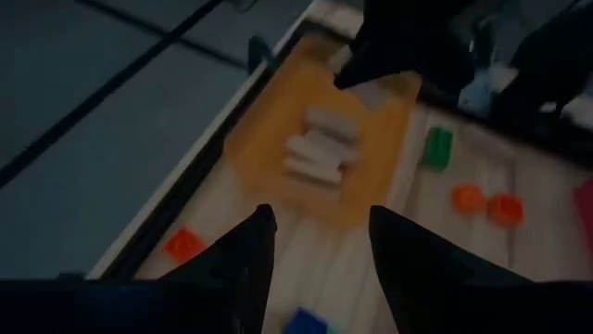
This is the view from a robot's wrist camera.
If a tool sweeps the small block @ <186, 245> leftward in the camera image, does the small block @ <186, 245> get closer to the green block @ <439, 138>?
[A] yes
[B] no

B

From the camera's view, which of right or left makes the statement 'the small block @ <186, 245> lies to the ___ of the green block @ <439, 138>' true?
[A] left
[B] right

A

